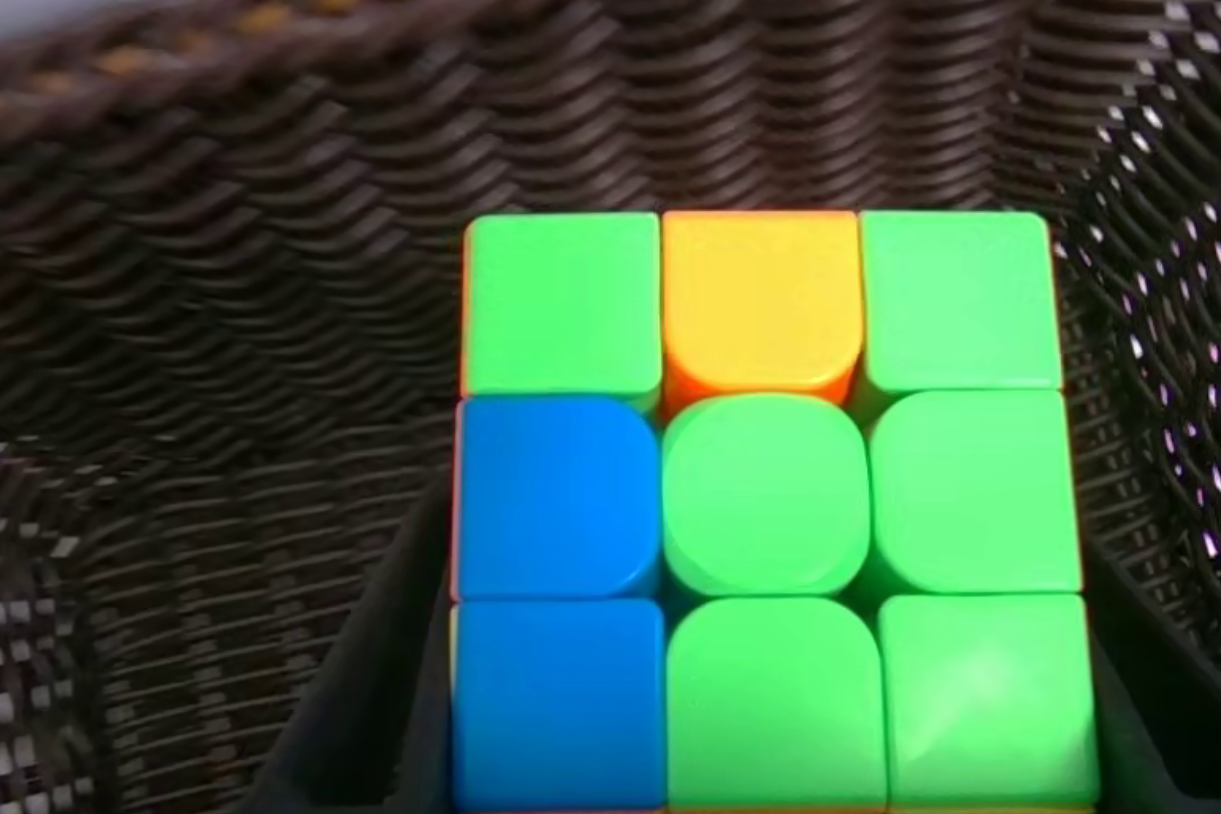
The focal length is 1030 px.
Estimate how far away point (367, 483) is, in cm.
23.0
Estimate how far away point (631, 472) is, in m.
0.10
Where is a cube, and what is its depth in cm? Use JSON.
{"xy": [768, 513], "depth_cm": 9.9}
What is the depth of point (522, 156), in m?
0.17
